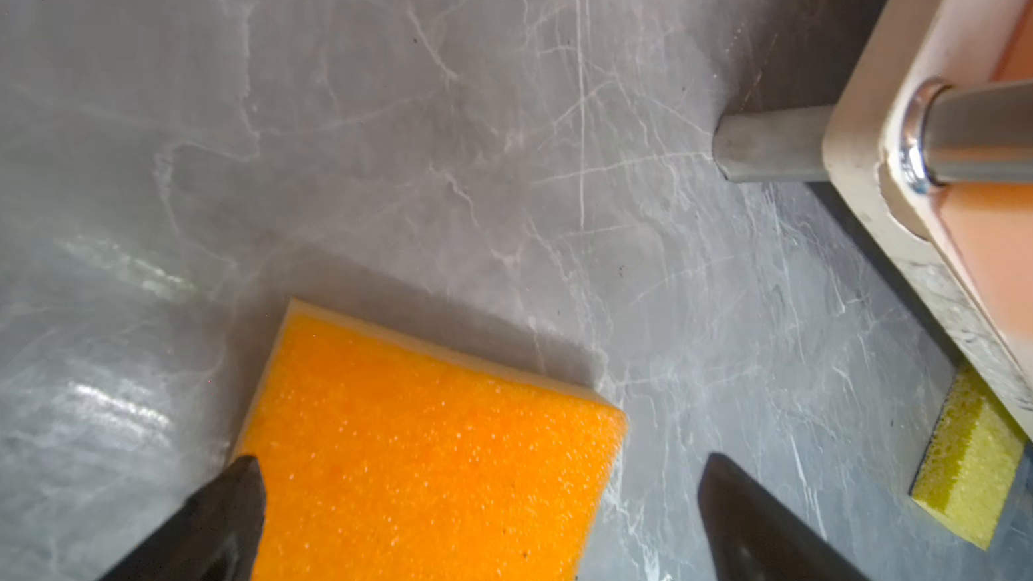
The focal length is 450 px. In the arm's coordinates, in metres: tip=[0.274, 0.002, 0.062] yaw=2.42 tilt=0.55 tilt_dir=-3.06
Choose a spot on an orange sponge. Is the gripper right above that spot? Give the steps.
Orange sponge: pixel (420, 484)
Going straight down, the gripper lands at: (431, 409)
Gap right in the picture: about -0.003 m
Gap up in the picture: about -0.021 m
Picture right, in the arm's axes = (cos(yaw), sin(yaw)) = (cos(2.42), sin(2.42)) = (-0.751, 0.661)
Picture up, in the arm's axes = (-sin(yaw), cos(yaw)) = (-0.661, -0.751)
Move = gap right * picture right + gap up * picture up = -0.003 * (-0.751, 0.661) + (-0.021) * (-0.661, -0.751) = (0.016, 0.014) m
New position = tip + move = (0.274, 0.002) + (0.016, 0.014) = (0.290, 0.016) m
Distance to move = sqrt(0.016^2 + 0.014^2) = 0.021 m
Lined up (within 0.02 m)? 0.021 >= 0.02, so no
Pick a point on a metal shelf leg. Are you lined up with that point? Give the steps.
Metal shelf leg: pixel (767, 152)
Going straight down, the gripper lands at: (431, 409)
Gap right in the picture: about 0.128 m
Gap up in the picture: about 0.068 m
Picture right, in the arm's axes = (cos(yaw), sin(yaw)) = (cos(2.42), sin(2.42)) = (-0.751, 0.661)
Picture up, in the arm's axes = (-sin(yaw), cos(yaw)) = (-0.661, -0.751)
Move = gap right * picture right + gap up * picture up = 0.128 * (-0.751, 0.661) + 0.068 * (-0.661, -0.751) = (-0.141, 0.034) m
New position = tip + move = (0.274, 0.002) + (-0.141, 0.034) = (0.133, 0.036) m
Distance to move = sqrt((-0.141)^2 + 0.034^2) = 0.145 m
Lined up (within 0.02 m)? 0.145 >= 0.02, so no
